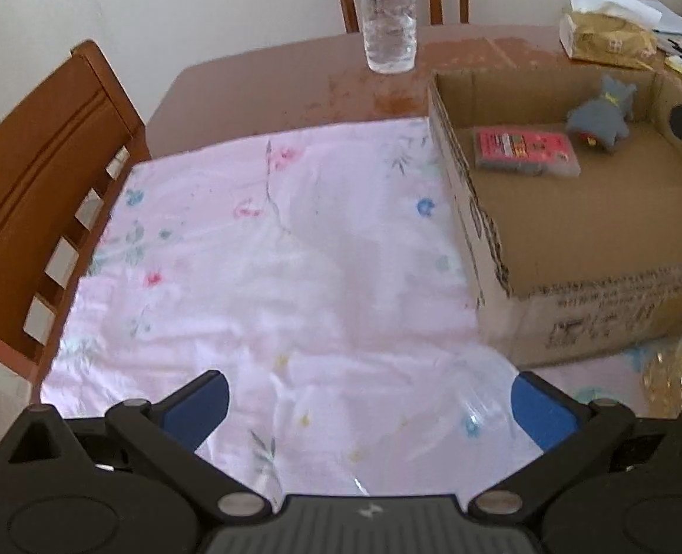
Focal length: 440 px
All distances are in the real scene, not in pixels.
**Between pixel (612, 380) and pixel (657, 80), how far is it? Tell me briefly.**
approx 31.3 cm

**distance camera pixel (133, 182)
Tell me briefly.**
41.5 cm or so.

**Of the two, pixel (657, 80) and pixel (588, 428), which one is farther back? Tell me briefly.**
It's pixel (657, 80).

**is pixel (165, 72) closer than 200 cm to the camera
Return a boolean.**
True

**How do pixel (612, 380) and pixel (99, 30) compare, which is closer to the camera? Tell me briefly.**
pixel (612, 380)

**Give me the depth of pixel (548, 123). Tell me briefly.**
Roughly 36.6 cm.

